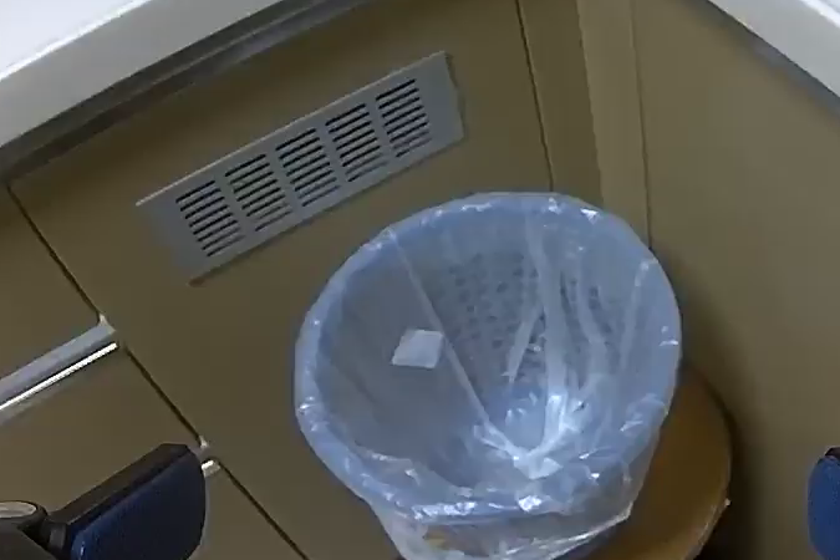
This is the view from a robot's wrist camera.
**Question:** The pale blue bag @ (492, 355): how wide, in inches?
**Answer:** 9.5 inches wide.

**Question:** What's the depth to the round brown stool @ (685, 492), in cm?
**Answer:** Somewhere near 69.1 centimeters.

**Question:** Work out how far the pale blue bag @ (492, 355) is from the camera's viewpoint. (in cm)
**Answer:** 72.6 centimeters or so.

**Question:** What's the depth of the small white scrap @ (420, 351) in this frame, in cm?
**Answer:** It's roughly 69.2 centimeters from the lens.

